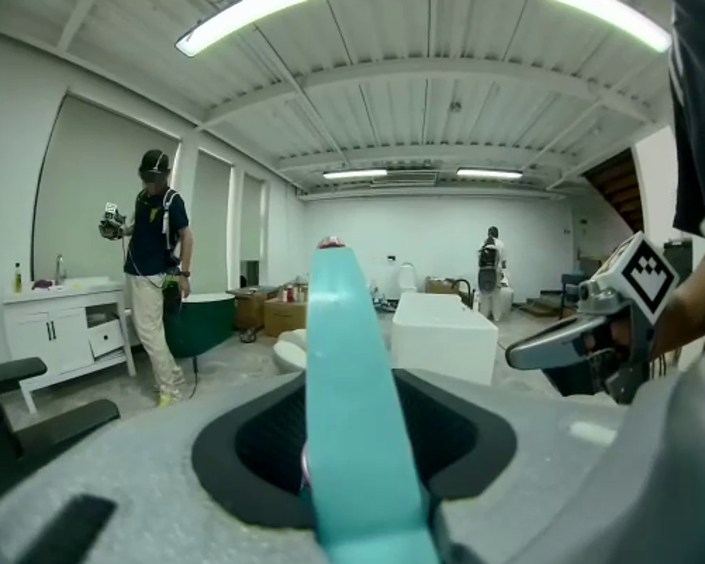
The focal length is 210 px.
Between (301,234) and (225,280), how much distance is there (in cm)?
244.4

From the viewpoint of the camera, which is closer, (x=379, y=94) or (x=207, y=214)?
(x=379, y=94)

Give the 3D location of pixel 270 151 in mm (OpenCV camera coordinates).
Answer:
(-1467, -2322, 3263)

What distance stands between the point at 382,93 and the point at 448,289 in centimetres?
321.3

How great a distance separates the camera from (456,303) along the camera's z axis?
2.176 metres

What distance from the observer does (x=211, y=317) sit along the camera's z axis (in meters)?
2.149

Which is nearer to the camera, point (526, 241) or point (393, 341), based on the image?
point (393, 341)

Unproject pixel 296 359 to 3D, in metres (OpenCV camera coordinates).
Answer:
(-0.410, 0.569, 1.490)

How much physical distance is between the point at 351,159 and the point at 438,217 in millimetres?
2314

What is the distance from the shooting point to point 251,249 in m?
3.693

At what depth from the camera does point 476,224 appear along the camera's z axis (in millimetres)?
4224

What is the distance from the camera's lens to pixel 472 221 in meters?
4.239

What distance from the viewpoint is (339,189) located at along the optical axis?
4.673 m

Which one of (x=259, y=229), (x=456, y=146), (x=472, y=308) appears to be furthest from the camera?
(x=259, y=229)

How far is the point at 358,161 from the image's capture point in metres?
3.344

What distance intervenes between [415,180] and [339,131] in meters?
1.927

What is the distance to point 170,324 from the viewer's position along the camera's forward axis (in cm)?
171.8
